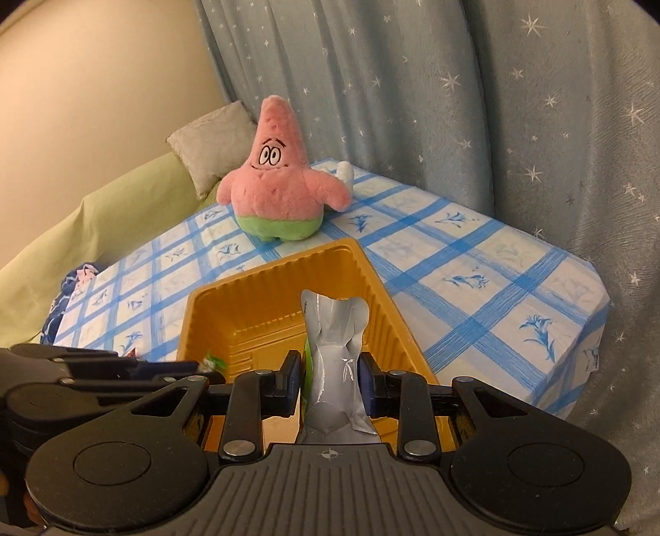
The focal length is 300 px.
When the surface at <374, 201> and the silver-backed snack pouch at <333, 349> are compared by camera distance, the farther is the surface at <374, 201>.
In camera coordinates, the surface at <208, 95> has a depth of 140 centimeters.
The estimated depth of the surface at <252, 229> from the camera is 51 centimeters.
The surface at <248, 177> has a depth from the camera of 47 centimeters.
